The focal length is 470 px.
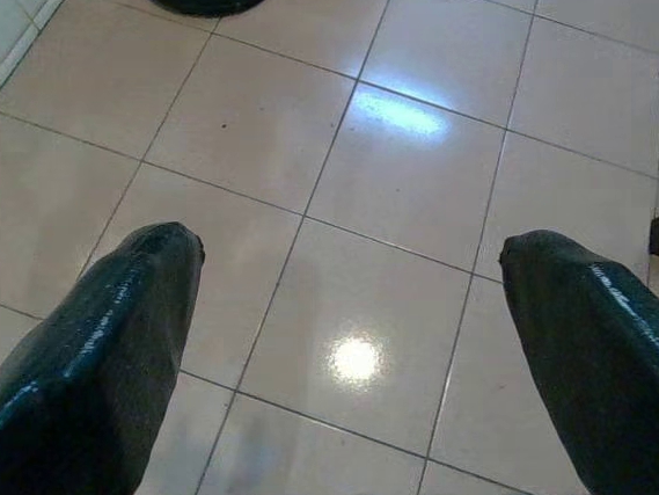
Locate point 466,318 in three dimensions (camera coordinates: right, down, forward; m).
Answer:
(0.219, 0.113, 0.752)

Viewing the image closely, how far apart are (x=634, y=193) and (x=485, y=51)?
1.271 feet

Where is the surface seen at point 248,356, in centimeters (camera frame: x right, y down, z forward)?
(-12.3, 16.5, 71.6)

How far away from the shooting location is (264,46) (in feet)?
2.955

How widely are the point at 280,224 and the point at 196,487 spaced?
0.407 meters

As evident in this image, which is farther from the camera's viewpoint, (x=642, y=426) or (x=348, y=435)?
(x=348, y=435)

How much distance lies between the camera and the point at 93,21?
0.902 m

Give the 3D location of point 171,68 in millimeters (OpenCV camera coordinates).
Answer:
(-296, -335, 879)

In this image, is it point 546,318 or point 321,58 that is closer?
point 546,318

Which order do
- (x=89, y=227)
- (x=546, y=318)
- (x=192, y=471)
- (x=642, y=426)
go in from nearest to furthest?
1. (x=642, y=426)
2. (x=546, y=318)
3. (x=192, y=471)
4. (x=89, y=227)

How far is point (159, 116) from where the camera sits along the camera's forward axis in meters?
0.849

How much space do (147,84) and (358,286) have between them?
541mm

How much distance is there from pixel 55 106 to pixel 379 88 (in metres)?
0.594

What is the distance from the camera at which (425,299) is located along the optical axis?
75.9 cm

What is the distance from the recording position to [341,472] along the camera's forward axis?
26.05 inches

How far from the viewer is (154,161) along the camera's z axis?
0.822 m

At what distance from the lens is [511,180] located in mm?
838

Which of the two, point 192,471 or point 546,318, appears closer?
point 546,318

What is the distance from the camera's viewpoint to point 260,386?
0.699m

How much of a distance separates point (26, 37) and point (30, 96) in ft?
0.388

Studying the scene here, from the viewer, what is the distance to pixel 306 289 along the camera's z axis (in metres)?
0.756

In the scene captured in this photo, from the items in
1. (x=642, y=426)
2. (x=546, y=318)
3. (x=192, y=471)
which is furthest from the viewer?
(x=192, y=471)

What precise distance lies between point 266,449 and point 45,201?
552 millimetres
